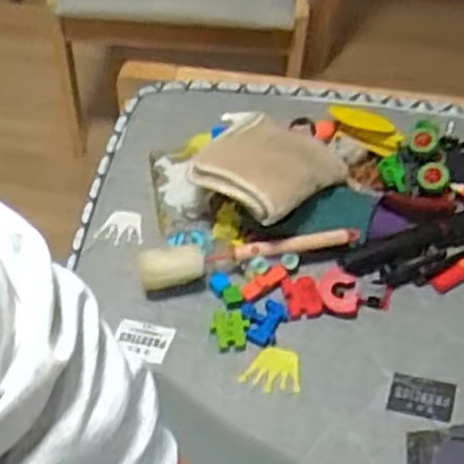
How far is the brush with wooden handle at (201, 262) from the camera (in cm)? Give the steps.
Edges: (138, 273), (355, 242)
True size ≈ 27.0 cm
Size in the image = √((355 − 138)² + (273 − 242)²) = 219 px
Focal length ≈ 740 px
Distance = focal length × true size ÷ size in the image = 740 × 27.0 ÷ 219 = 91.2 cm
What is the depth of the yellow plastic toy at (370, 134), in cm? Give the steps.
Edges: (330, 106), (396, 150)
True size ≈ 11.0 cm
Size in the image = √((396 − 330)² + (150 − 106)²) = 79 px
Distance = focal length × true size ÷ size in the image = 740 × 11.0 ÷ 79 = 103.0 cm
